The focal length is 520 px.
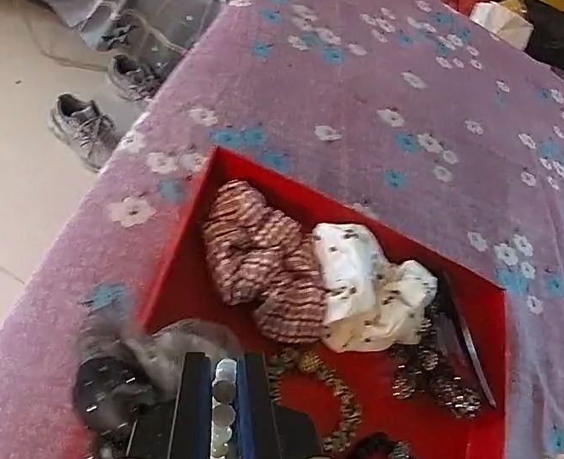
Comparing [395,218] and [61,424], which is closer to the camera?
[61,424]

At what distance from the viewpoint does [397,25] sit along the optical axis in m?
0.596

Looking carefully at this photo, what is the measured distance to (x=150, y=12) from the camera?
120.8cm

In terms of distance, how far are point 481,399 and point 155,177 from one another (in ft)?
0.820

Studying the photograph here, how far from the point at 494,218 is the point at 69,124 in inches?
42.73

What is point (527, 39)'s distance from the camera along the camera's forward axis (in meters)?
1.175

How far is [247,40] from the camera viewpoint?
44.7 cm

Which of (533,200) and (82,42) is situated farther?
(82,42)

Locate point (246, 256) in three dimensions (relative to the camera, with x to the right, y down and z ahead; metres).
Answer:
(-0.019, 0.015, 0.286)

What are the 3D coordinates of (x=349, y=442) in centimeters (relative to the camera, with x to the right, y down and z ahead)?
(4.1, 12.1, 28.0)

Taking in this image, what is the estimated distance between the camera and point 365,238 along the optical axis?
31.9cm

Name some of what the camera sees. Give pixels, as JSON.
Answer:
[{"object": "tray", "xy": [493, 371]}]

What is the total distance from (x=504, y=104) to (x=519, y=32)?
2.385 feet

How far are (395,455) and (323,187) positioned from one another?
0.200 metres

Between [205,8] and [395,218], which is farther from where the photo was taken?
[205,8]

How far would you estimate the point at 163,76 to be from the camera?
133.7 centimetres

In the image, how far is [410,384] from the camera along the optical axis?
308 mm

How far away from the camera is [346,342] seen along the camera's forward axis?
30.3 centimetres
